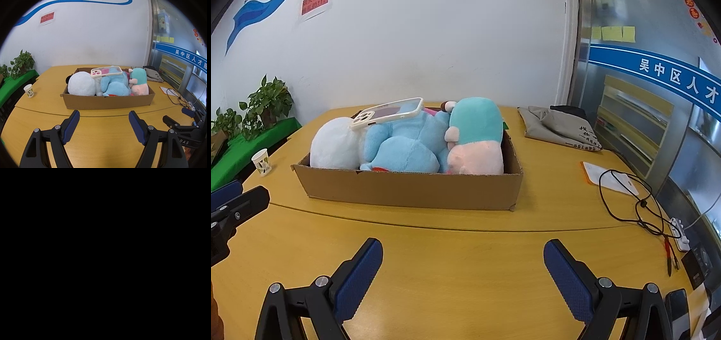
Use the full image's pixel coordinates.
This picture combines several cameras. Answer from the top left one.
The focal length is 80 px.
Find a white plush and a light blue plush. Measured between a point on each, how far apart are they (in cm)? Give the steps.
White plush: at (81, 85), depth: about 30.6 cm
Light blue plush: at (115, 85), depth: about 33.3 cm
Offset in the image plane: about 13.5 cm
Depth offset = 33.3 - 30.6 = 2.7 cm
Distance = sqrt(offset in the image plane^2 + depth offset^2) = sqrt(13.5^2 + 2.7^2) = 13.8 cm
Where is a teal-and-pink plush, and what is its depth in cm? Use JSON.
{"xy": [139, 82], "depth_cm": 34.9}
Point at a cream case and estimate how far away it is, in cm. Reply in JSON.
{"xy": [106, 71], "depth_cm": 35.8}
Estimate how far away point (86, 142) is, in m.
0.218
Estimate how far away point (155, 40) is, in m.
0.768
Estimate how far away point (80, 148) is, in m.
0.195
